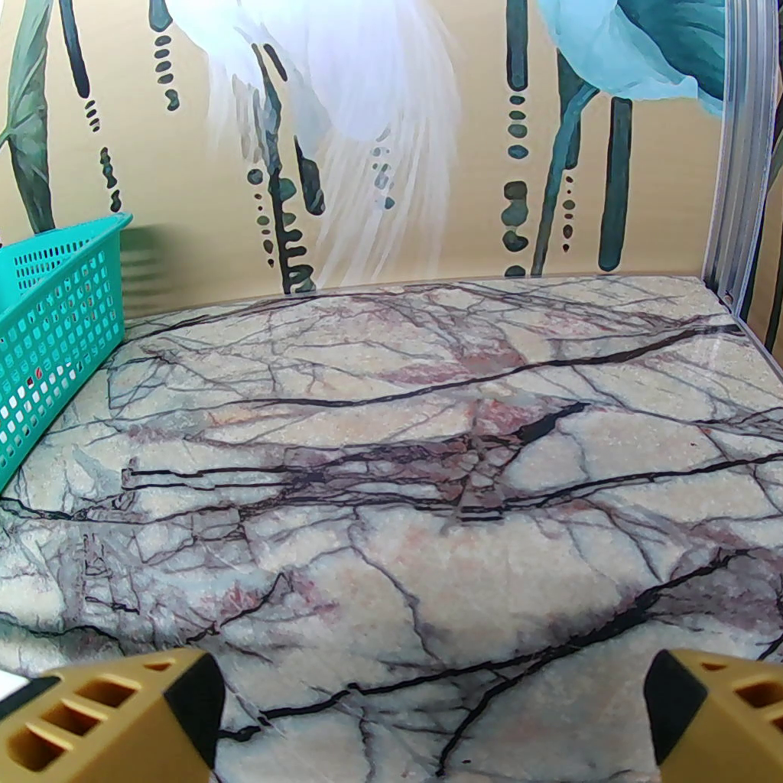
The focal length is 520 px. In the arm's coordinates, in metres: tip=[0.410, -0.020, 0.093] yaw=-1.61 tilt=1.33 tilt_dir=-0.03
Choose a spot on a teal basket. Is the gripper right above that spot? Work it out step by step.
Teal basket: pixel (60, 303)
Spot straight below the gripper: (459, 736)
Error right in the image ≈ -0.279 m
Error up in the image ≈ 0.227 m
Image right, in the arm's axes = (cos(yaw), sin(yaw)) = (cos(-1.61), sin(-1.61)) = (-0.039, -0.999)
Image up, in the arm's axes = (-sin(yaw), cos(yaw)) = (0.999, -0.039)
Move = error right × image right + error up × image up = -0.279 × (-0.039, -0.999) + 0.227 × (0.999, -0.039) = (0.238, 0.270) m
Target = tip + move = (0.410, -0.020) + (0.238, 0.270) = (0.648, 0.250) m
Distance to move = √(0.238² + 0.270²) = 0.360 m
Lined up (within 0.02 m)? 0.360 ≥ 0.02, so no
